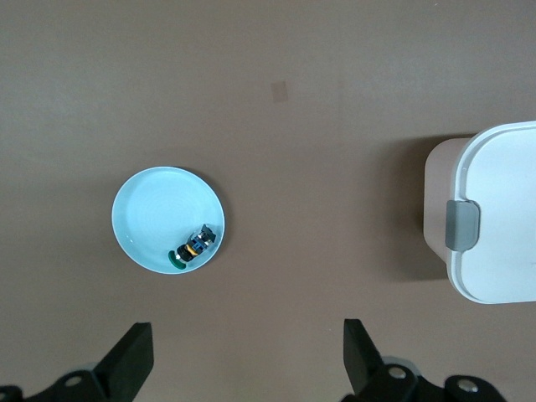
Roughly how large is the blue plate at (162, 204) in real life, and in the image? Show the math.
Physical size ≈ 18.4 cm
Edge pixels: (117, 195), (219, 246)
Apparent size = √((219 − 117)² + (246 − 195)²) = 114 px
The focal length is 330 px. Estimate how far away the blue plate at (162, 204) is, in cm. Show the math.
Distance from the camera = focal length × physical size ÷ apparent size = 330 × 18.4 ÷ 114 = 53.3 cm
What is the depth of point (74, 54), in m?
0.487
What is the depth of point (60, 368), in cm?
61.9
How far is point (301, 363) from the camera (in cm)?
62.5
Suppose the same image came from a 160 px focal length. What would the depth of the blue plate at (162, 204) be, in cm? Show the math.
Distance from the camera = focal length × physical size ÷ apparent size = 160 × 18.4 ÷ 114 = 25.8 cm
